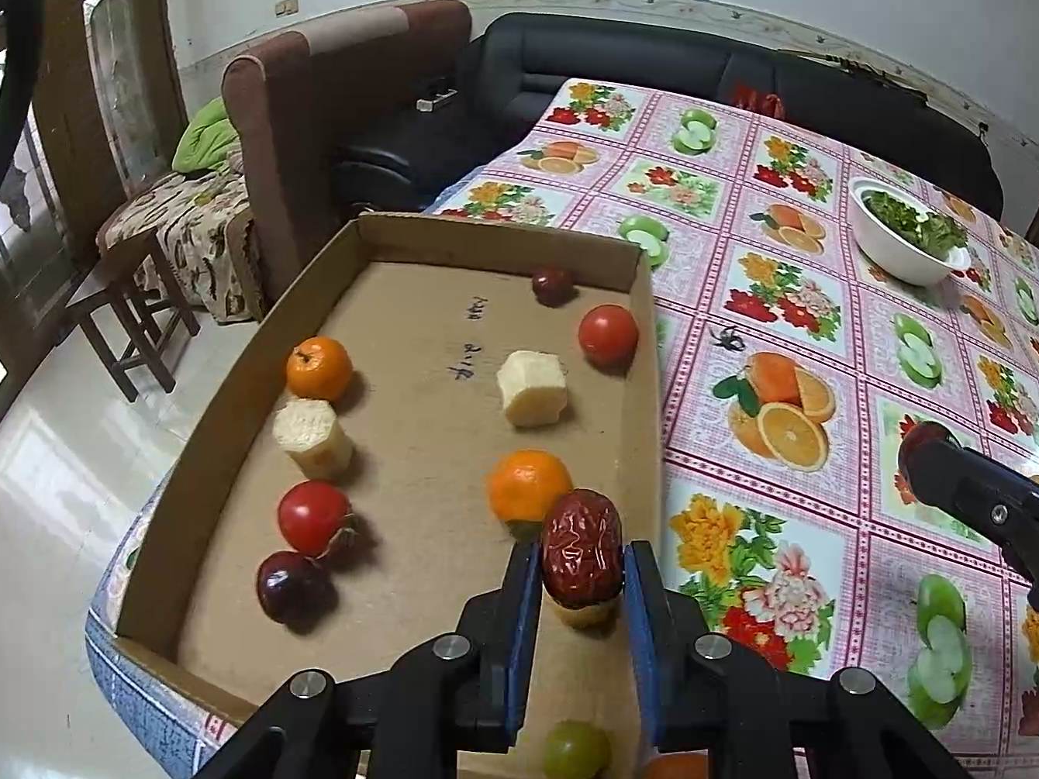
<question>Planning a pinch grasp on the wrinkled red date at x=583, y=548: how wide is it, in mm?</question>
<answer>I'd say 20 mm.</answer>
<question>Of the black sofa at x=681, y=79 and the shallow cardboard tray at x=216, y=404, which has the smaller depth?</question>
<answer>The shallow cardboard tray is in front.</answer>
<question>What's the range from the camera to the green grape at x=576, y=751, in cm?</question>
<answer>Around 13.4 cm.</answer>
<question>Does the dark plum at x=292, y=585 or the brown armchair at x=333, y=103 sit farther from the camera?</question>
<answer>the brown armchair</answer>
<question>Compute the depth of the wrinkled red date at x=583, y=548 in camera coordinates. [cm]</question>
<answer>Looks like 11.4 cm.</answer>
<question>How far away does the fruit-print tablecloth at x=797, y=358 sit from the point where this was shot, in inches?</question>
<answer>11.6 in, roughly.</answer>
